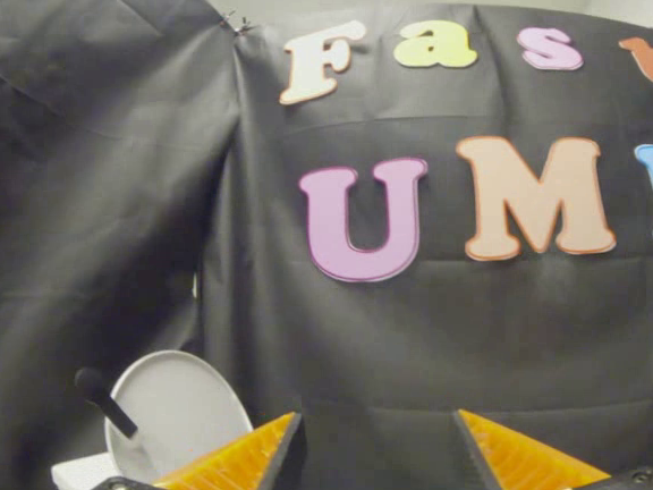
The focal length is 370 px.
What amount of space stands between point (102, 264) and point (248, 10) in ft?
4.379

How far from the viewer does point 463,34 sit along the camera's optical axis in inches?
28.80

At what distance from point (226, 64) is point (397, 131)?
54.9cm

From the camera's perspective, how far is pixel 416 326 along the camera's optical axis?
61.5 centimetres

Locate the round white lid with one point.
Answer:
[181,407]

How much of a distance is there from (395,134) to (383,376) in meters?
0.544

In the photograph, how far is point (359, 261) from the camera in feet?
2.215

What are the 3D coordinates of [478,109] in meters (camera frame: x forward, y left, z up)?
(0.675, -0.311, 0.334)

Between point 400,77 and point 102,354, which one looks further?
point 400,77

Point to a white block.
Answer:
(76, 476)

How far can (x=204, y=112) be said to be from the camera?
2.565 feet

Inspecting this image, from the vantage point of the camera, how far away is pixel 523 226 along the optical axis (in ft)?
1.951

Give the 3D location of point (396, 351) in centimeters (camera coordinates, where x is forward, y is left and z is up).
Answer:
(61.4, -11.9, -21.6)

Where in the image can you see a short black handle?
[104,399]

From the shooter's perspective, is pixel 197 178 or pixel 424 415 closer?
pixel 424 415

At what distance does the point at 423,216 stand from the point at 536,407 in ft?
1.526

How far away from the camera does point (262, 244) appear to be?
0.745m

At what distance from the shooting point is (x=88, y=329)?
495mm

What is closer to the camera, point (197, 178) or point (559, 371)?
point (559, 371)

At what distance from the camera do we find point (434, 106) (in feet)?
2.314
